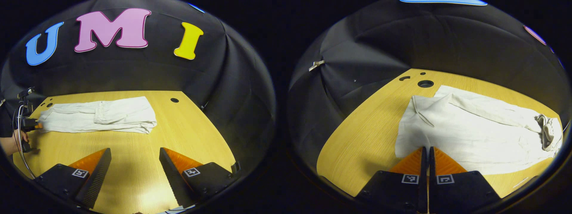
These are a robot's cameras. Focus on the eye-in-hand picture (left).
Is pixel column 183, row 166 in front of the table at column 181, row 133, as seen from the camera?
yes
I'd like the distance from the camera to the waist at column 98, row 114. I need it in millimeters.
403 mm
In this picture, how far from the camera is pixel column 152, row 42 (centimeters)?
37.9 cm
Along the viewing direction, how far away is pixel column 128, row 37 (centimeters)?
33.1 cm
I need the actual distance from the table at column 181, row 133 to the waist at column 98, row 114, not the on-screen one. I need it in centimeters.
38.8 cm
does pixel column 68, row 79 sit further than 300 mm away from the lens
yes
